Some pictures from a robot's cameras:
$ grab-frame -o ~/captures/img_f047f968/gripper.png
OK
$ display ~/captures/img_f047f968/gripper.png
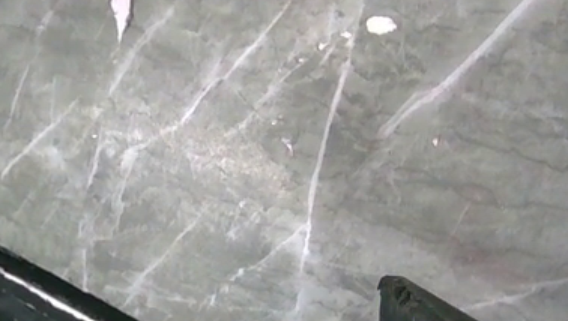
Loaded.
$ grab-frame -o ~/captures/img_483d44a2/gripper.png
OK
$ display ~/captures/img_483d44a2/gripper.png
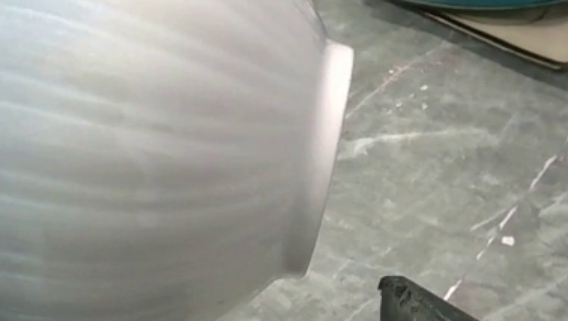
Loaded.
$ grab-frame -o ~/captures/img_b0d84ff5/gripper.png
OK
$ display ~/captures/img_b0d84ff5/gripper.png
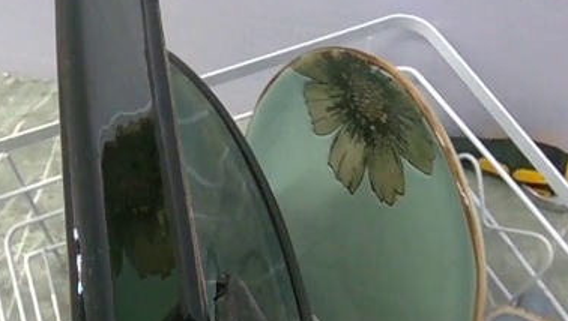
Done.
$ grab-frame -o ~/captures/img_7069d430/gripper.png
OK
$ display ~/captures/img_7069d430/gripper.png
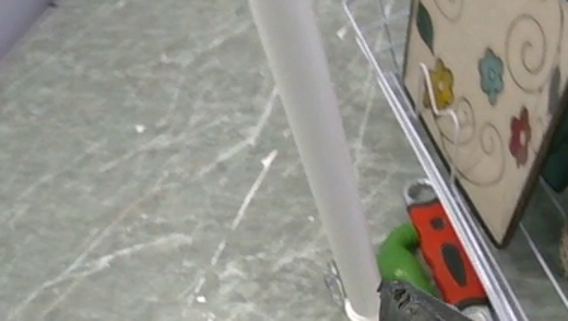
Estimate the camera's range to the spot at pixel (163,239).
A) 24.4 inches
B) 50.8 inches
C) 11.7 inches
A) 24.4 inches

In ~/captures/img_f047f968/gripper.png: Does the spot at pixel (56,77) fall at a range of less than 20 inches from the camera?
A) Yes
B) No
A) Yes

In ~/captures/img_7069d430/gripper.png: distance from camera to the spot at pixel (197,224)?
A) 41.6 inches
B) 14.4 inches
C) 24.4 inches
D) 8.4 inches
C) 24.4 inches

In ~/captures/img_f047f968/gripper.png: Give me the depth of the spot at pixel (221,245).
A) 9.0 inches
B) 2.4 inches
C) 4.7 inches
A) 9.0 inches

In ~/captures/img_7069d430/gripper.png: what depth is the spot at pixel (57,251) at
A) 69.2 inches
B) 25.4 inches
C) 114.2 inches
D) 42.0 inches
B) 25.4 inches

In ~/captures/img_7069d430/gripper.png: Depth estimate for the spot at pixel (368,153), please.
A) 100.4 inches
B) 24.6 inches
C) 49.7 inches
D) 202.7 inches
B) 24.6 inches

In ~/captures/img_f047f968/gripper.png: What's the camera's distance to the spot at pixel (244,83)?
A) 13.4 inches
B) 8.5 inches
B) 8.5 inches

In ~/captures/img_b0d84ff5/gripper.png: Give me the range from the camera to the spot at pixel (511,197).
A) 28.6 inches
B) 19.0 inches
B) 19.0 inches

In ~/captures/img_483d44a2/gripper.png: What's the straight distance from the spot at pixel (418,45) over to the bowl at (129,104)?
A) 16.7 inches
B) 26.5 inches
A) 16.7 inches

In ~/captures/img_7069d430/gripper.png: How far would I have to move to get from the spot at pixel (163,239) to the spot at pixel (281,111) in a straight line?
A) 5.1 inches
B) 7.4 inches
B) 7.4 inches

